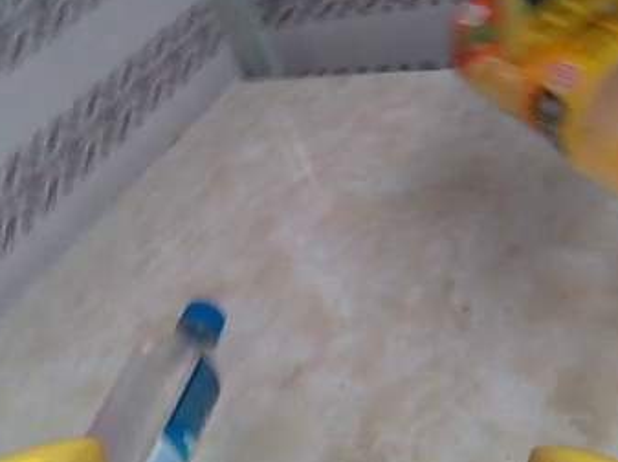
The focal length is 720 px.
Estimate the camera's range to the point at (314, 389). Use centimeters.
about 46.5 centimeters
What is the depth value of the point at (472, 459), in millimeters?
about 385 millimeters
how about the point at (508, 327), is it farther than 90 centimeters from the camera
no
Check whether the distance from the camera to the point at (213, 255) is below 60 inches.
yes
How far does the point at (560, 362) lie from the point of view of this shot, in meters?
about 0.411 meters
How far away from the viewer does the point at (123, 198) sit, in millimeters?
about 773 millimeters
